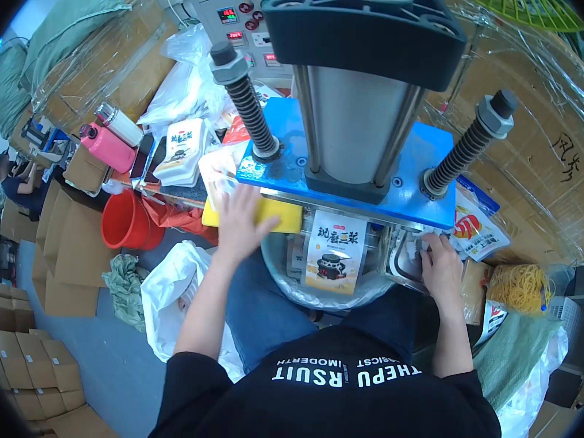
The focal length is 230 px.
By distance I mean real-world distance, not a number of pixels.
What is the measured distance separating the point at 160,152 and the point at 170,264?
1.268ft

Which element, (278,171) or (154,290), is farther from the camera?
(154,290)

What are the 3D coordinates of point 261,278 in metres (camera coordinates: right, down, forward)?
(-0.069, 0.136, 0.499)

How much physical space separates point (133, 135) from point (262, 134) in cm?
63.8

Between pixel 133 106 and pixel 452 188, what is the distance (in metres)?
0.908

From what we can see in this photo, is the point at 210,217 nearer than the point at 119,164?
Yes

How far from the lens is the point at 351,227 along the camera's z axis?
1.209ft

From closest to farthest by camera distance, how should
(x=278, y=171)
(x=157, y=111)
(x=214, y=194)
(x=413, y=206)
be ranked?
(x=413, y=206), (x=278, y=171), (x=214, y=194), (x=157, y=111)

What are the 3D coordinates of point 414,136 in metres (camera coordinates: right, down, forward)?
(0.135, -0.090, 0.209)

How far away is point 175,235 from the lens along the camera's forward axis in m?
1.341

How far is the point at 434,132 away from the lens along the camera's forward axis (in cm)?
20.6

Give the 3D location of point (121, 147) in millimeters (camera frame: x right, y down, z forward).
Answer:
(-537, -218, 527)

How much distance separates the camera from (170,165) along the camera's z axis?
0.460 meters

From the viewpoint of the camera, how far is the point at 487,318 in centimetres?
28.3

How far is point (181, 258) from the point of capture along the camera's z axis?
0.718 m

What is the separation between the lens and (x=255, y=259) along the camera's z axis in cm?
53.7

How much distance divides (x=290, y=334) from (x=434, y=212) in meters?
0.396

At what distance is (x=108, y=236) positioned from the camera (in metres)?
0.963

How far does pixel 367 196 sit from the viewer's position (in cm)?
19.2

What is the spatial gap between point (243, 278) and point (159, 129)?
527 mm

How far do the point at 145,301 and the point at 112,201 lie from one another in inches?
30.32

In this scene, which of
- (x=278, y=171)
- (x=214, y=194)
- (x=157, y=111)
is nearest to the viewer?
(x=278, y=171)

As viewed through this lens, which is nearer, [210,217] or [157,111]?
[210,217]
